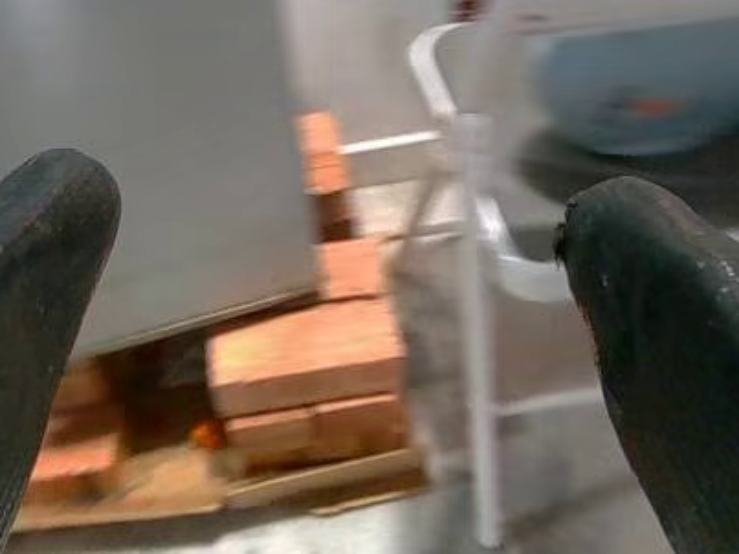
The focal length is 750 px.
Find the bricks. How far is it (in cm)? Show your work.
Pixel: (301, 378)
Edge pixels: (208, 372), (398, 340)
Size in pixels = sqrt((398 - 208)**2 + (372 - 340)**2) = 193 px
Actual size ~ 21.1 cm
Depth = focal length * actual size / size in pixels = 750 * 21.1 / 193 = 82.0 cm
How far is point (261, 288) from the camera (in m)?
0.832
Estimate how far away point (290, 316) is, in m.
0.861
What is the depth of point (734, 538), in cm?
6.6
